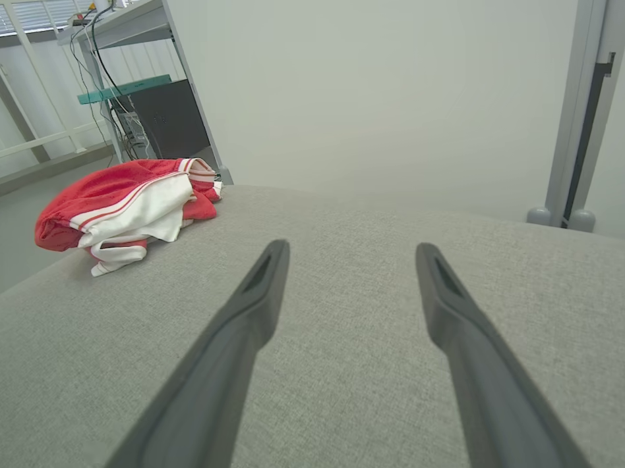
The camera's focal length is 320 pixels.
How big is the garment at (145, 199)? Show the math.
Actual size ~ 23.6 cm
Opposite edges: (55, 251), (207, 164)
Size in pixels = sqrt((207 - 55)**2 + (251 - 164)**2) = 175 px
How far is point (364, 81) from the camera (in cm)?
66.9
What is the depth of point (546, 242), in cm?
32.0
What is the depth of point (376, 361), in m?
0.215
